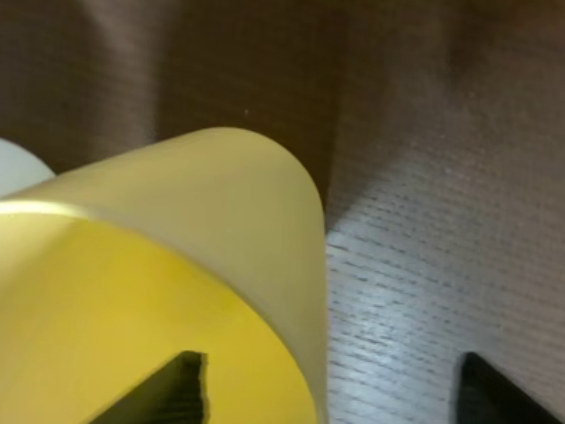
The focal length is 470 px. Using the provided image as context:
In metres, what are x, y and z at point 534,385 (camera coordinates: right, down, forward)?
(0.090, 0.062, 0.159)

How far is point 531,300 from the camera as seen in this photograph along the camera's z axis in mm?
146

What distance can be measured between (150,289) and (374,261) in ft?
0.229

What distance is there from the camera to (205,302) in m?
0.147

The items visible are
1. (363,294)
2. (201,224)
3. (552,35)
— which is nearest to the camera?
(201,224)

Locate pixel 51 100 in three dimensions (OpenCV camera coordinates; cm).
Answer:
(-7.2, -3.5, 15.2)

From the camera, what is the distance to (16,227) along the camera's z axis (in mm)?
96

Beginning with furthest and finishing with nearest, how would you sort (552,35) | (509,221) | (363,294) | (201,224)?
(363,294)
(509,221)
(552,35)
(201,224)

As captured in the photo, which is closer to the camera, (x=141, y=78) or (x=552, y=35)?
(x=552, y=35)

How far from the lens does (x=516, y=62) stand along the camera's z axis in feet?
0.393

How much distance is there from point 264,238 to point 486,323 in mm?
107

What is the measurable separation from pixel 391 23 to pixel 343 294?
0.087 meters

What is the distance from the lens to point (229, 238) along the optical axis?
72 millimetres

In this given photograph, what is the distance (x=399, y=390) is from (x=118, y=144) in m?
0.131

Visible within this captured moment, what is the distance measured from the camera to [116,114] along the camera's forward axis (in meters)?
0.149

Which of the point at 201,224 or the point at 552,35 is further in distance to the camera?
the point at 552,35

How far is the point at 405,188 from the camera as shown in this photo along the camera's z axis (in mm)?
140

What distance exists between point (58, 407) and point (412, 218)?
0.346 feet

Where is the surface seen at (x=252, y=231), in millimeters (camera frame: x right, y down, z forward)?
(-5, 3, 80)

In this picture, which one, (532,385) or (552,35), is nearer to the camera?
(552,35)

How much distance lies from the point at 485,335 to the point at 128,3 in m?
0.152

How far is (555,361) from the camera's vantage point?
154mm

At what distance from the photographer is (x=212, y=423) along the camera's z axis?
0.114 metres
